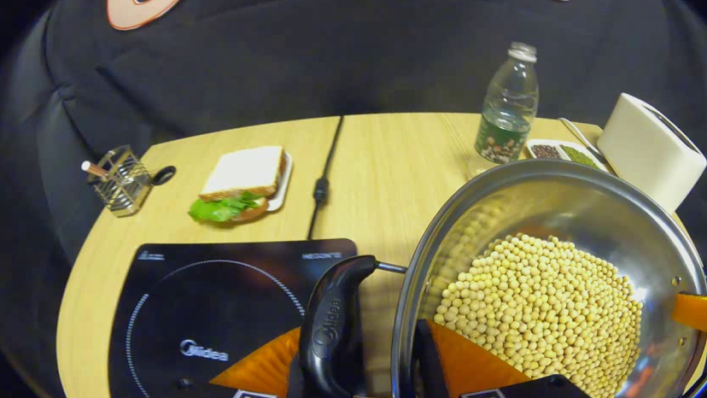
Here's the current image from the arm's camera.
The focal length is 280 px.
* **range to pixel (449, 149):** 39.7 centimeters.
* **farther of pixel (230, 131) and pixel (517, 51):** Pixel (230, 131).
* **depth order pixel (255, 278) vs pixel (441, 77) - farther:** Pixel (441, 77).
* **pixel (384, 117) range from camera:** 49.1 centimeters.
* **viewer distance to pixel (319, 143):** 43.7 centimeters.
